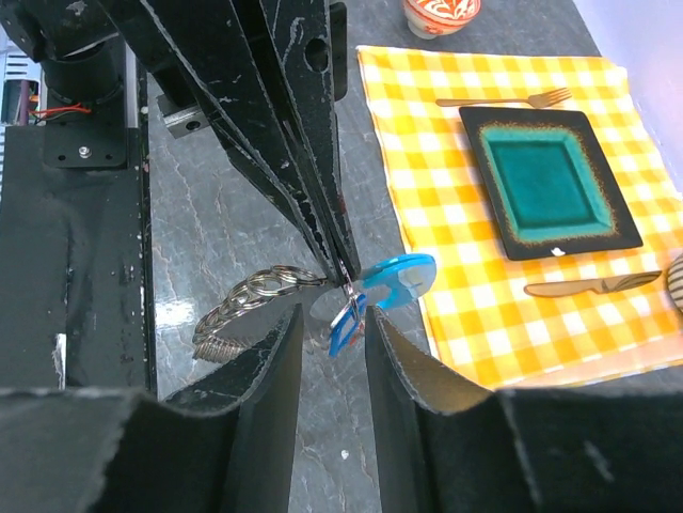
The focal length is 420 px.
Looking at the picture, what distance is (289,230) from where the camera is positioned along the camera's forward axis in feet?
1.402

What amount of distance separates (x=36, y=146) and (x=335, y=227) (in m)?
0.388

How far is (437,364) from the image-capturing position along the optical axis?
3.73 inches

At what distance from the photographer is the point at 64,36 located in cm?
32.4

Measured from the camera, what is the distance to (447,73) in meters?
0.568

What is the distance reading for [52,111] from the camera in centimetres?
39.9

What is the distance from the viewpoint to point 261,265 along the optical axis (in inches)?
16.03

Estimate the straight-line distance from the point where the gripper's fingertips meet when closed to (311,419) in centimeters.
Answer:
24.9

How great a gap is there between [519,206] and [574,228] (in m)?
0.076

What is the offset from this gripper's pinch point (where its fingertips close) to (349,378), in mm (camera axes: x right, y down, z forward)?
(11, 92, 238)

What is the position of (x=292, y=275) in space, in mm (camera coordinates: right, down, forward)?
(-18, 7, 162)

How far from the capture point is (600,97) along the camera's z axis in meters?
0.633

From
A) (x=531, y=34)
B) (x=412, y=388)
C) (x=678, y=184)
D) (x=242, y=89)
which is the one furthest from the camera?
(x=531, y=34)

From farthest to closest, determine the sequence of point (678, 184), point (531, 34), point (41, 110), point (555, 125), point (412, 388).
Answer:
point (531, 34), point (678, 184), point (555, 125), point (41, 110), point (412, 388)

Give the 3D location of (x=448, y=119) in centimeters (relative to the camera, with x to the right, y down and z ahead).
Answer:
(14.1, -17.8, 53.7)

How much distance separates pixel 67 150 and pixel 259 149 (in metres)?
0.359

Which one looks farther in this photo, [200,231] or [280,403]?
[200,231]

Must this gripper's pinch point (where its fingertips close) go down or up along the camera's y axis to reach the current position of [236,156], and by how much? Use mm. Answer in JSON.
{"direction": "up", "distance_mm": 63}

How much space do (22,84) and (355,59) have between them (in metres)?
0.372

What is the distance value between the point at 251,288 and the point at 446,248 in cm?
33.4

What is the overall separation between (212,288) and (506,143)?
40.2 centimetres

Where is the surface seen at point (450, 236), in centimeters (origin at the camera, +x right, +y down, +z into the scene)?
(12.4, -2.3, 46.6)

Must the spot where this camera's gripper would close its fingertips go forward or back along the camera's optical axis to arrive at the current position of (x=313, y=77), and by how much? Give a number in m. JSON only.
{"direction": "back", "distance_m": 0.025}

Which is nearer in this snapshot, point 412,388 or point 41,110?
point 412,388

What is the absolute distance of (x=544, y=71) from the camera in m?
0.622

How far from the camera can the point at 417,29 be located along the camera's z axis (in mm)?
574

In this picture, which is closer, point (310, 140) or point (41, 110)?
point (310, 140)
